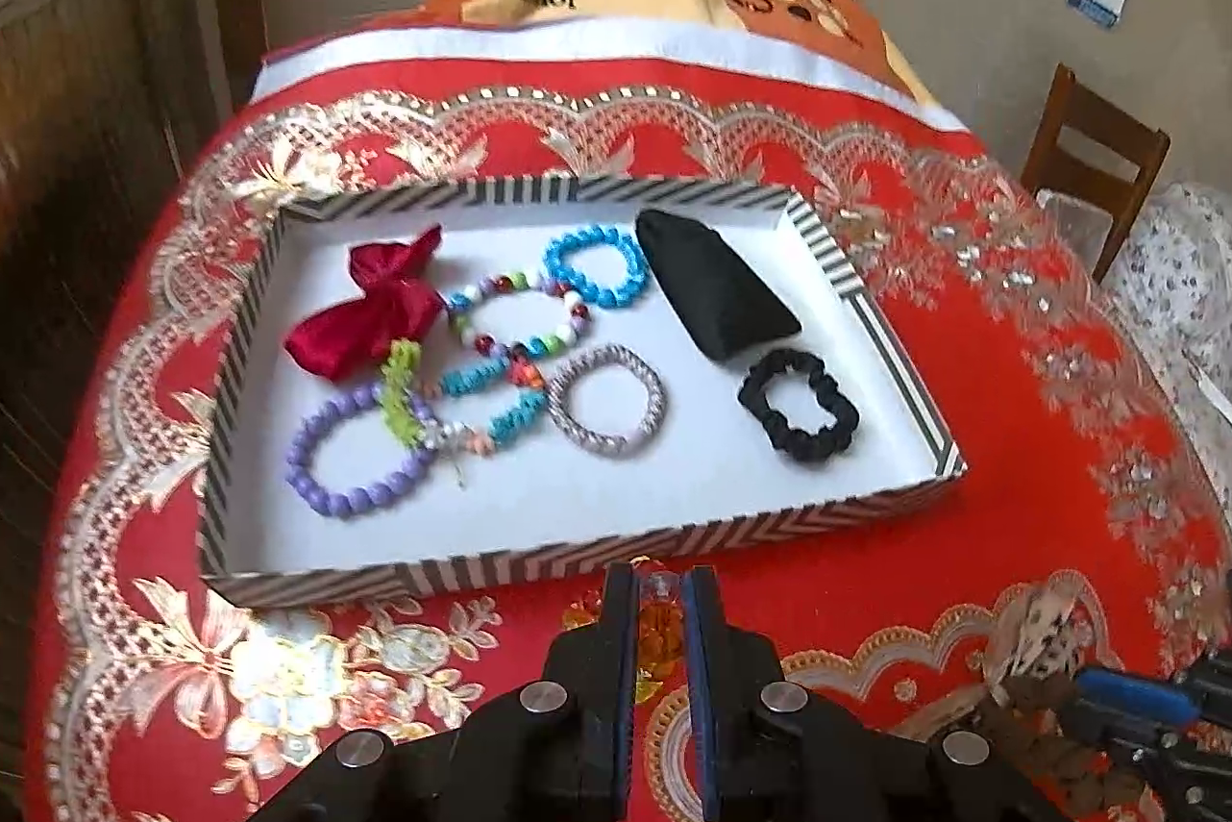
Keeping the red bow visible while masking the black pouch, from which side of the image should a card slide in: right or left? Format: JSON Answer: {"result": "right"}
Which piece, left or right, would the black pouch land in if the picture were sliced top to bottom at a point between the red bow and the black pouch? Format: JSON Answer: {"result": "right"}
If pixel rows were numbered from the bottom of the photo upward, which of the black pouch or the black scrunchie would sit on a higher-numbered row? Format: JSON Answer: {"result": "the black pouch"}
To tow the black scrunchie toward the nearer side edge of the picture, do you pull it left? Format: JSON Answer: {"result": "no"}
